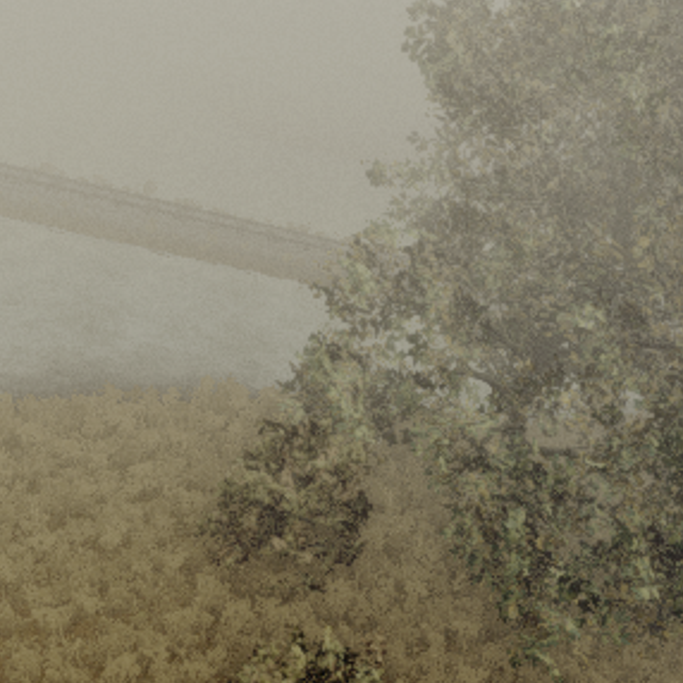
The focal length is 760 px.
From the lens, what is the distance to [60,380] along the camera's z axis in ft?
66.7

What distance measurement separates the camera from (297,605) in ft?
49.9

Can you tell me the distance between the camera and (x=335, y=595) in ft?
50.1

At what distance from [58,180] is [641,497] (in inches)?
1135

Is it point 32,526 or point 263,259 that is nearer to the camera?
point 32,526

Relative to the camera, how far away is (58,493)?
51.2 ft

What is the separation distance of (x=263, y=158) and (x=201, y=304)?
3106 centimetres

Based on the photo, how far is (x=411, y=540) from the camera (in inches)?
717

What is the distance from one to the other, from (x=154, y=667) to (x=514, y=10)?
12.3m

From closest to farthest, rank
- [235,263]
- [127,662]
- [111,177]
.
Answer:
[127,662] → [235,263] → [111,177]

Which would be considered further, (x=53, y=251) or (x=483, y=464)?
(x=53, y=251)

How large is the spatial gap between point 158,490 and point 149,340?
7735mm

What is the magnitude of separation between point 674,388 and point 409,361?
1651 centimetres

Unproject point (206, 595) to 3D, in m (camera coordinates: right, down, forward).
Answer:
(-2.49, 4.48, 14.50)

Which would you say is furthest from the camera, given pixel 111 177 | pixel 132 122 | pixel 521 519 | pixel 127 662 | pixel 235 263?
pixel 132 122

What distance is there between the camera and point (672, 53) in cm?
1158

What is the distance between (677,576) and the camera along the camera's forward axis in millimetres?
13089

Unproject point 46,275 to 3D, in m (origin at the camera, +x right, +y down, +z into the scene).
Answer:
(-10.34, -2.43, 26.24)

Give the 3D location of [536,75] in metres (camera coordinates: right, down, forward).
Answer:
(3.55, -4.96, 13.64)

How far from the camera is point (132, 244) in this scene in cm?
3114

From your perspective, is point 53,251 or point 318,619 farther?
point 53,251
